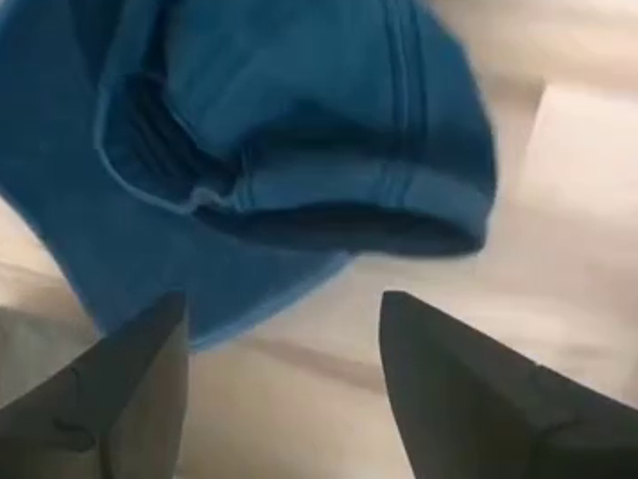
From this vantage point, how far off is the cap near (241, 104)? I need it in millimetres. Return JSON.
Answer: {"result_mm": 210}
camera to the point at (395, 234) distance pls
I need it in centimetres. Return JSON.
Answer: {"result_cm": 21.4}
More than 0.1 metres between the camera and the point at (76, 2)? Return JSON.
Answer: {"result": true}
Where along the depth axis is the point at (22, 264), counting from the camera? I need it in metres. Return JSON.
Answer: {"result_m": 0.288}
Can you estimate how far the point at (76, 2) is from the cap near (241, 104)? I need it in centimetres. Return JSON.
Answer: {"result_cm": 8.0}
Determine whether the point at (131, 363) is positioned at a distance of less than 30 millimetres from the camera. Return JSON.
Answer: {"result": false}
